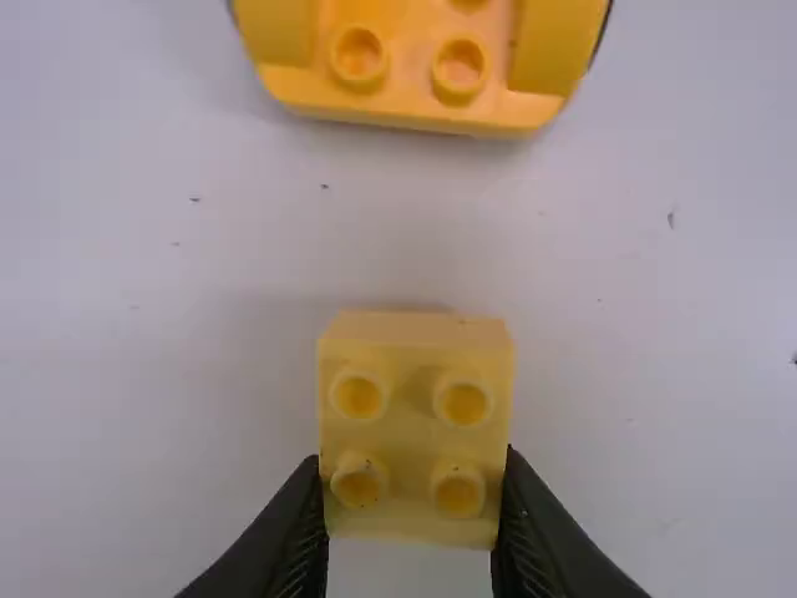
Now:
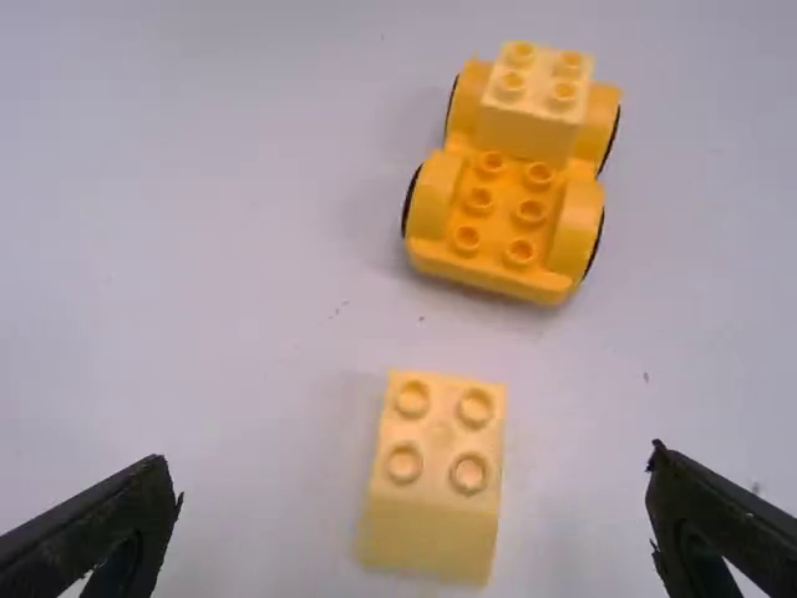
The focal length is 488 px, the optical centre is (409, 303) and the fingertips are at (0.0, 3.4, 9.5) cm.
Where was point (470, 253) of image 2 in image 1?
[371, 85]
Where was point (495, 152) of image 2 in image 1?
out of view
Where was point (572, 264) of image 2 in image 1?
[561, 67]
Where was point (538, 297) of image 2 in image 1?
[506, 135]
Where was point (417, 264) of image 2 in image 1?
[292, 108]
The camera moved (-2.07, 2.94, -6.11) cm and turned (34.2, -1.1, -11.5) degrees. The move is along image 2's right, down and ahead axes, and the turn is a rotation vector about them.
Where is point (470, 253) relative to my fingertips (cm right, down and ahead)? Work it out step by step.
Match in image 1: (371, 85)
Lens distortion: small
Without the rotation = (371, 85) rotated by (-34.2, 1.1, 11.5) degrees = (395, 386)
Parallax in y = 386 − 253 = 133 px
Pixels from centre = 386 − 303 = 83 px
Depth = (focal length × move down − pixels from centre × move ahead) ÷ parallax = (488 × 2.94 − 83 × (-6.11)) ÷ 133 = (1434.72 − (-507.13)) ÷ 133 = 1941.85 ÷ 133 = 14.6 cm
Right of the camera = (x − centre x) × depth ÷ focal length = (470 − 409) × 14.6 ÷ 488 = 1.8 cm
Down from the camera = (y − centre y) × depth ÷ focal length = (253 − 303) × 14.6 ÷ 488 = -1.5 cm
Offset = (right, down, depth) − fingertips = (1.8, -1.5, 14.6) − (0.0, 3.4, 9.5) = (1.8, -4.9, 5.1) cm
Between the fingers? no
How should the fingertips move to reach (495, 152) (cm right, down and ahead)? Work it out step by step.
Match in image 1: out of view, so can't triangulate
Estimated depth ≈ 16.2 cm
Right of the camera = (x − centre x) × depth ÷ focal length = (495 − 409) × 16.2 ÷ 488 = 2.9 cm
Down from the camera = (y − centre y) × depth ÷ focal length = (152 − 303) × 16.2 ÷ 488 = -5.0 cm
Offset = (right, down, depth) − fingertips = (2.9, -5.0, 16.2) − (0.0, 3.4, 9.5) = (2.9, -8.4, 6.7) cm
Between the fingers? no
